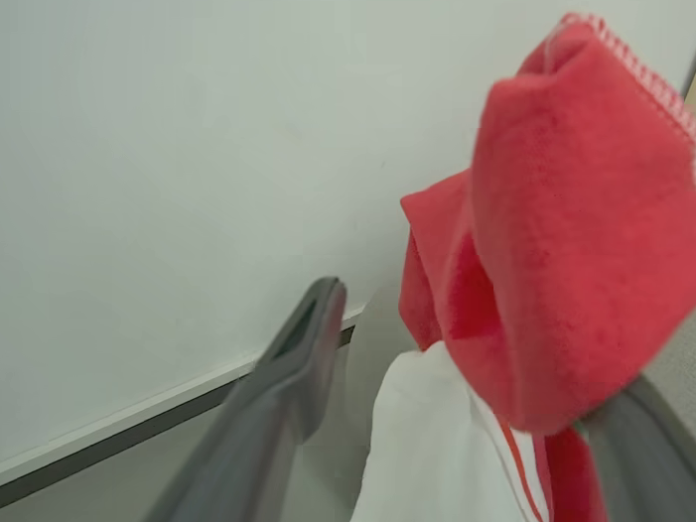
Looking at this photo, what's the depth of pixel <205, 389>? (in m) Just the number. 0.777
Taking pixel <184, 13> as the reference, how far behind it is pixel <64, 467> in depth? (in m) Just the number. 0.169
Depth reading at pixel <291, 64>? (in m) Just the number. 0.617
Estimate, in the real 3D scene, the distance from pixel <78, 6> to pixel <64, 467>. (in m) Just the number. 0.562
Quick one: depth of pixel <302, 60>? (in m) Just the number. 0.621
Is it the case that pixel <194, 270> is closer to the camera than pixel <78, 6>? No.
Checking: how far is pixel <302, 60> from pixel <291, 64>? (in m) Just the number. 0.016
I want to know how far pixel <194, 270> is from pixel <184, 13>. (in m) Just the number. 0.309
